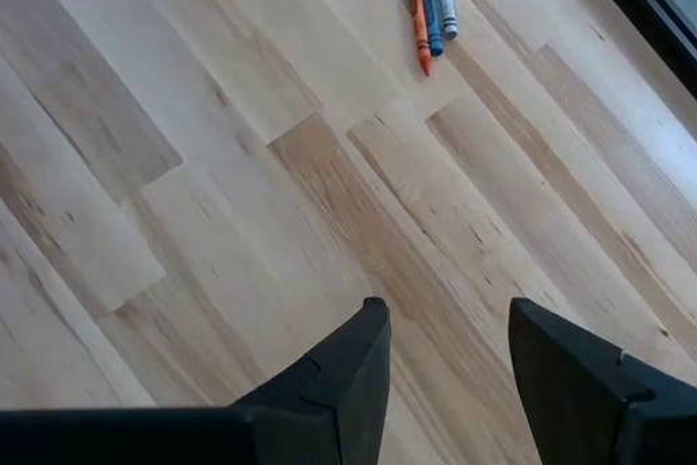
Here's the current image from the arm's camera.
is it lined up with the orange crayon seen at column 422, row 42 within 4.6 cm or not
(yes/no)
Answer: no
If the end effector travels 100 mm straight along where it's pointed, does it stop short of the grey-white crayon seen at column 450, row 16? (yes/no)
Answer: yes
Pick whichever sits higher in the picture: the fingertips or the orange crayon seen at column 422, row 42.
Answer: the orange crayon seen at column 422, row 42
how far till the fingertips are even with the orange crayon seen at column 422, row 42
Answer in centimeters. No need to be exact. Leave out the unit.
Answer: 22
